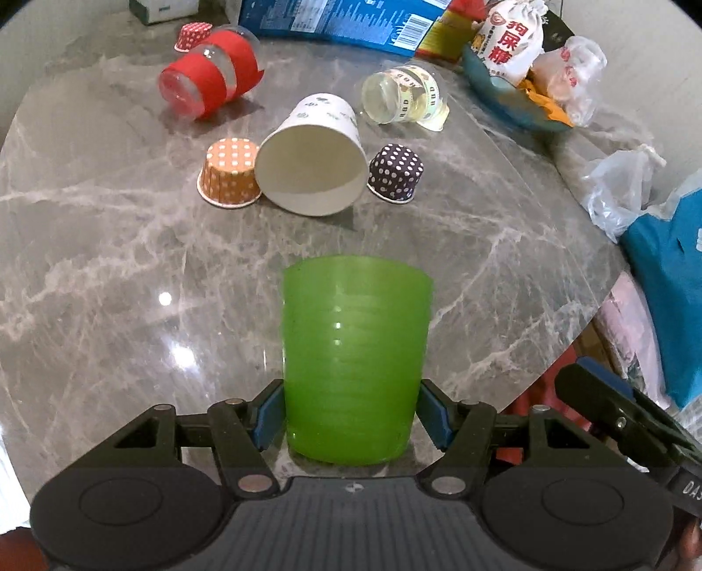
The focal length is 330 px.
The green plastic cup at pixel [353, 365] is roughly 0.058 metres across.
For the green plastic cup at pixel [353, 365] versus the marble table at pixel [110, 246], the deeper object is the marble table.
The white paper cup at pixel [314, 156] appears at a camera distance of 0.177 metres.
